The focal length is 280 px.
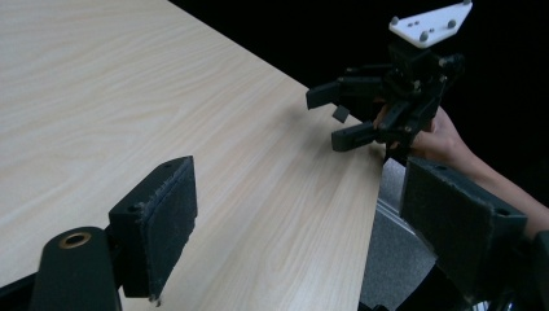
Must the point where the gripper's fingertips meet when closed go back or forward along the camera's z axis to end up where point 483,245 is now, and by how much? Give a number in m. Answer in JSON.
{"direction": "back", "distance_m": 0.047}

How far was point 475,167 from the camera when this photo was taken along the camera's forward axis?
314mm

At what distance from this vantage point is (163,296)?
0.169 meters

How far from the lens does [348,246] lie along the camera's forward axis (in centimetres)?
25.7

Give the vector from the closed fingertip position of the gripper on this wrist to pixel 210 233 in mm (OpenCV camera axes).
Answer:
(-58, 51, 97)

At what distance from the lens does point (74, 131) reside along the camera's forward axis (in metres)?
0.226

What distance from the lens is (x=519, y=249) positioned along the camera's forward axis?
65mm

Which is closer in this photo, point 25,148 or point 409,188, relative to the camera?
point 409,188

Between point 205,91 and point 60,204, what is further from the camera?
point 205,91

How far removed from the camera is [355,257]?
251 millimetres

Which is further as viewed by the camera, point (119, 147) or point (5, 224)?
point (119, 147)

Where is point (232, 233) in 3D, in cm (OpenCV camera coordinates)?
(-3.3, 6.1, 21.8)

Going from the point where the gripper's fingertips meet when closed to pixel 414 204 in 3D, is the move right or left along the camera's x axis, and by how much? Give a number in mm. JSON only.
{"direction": "right", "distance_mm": 36}

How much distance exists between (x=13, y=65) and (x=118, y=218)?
288 mm

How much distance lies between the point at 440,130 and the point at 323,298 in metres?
0.234

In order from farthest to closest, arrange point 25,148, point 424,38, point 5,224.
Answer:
1. point 424,38
2. point 25,148
3. point 5,224

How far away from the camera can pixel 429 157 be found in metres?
0.316

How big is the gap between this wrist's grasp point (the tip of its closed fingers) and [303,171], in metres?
0.195

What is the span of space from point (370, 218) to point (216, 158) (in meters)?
0.172

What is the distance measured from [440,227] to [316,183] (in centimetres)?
22.3

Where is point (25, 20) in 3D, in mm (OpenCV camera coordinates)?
(-268, -146, 300)

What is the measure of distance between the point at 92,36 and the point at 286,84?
26.0cm

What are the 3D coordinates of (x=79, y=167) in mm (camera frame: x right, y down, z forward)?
(-144, 9, 205)

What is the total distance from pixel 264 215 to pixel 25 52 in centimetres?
27.5

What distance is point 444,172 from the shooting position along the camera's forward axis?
0.083 meters

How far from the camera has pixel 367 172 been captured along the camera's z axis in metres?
0.355

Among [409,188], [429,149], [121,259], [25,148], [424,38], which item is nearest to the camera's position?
[121,259]
